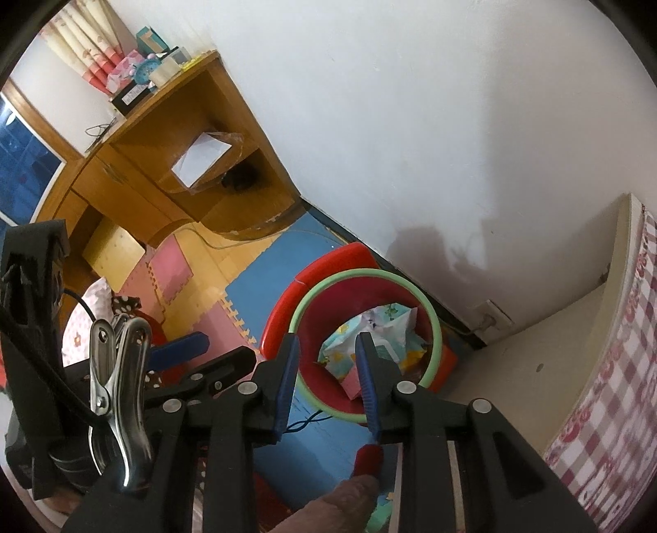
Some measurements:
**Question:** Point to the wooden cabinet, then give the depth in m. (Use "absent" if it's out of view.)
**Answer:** (172, 171), 0.866 m

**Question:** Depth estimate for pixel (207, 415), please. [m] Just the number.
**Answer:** 0.066

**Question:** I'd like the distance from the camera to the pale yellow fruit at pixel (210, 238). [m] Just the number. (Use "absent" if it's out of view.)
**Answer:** absent

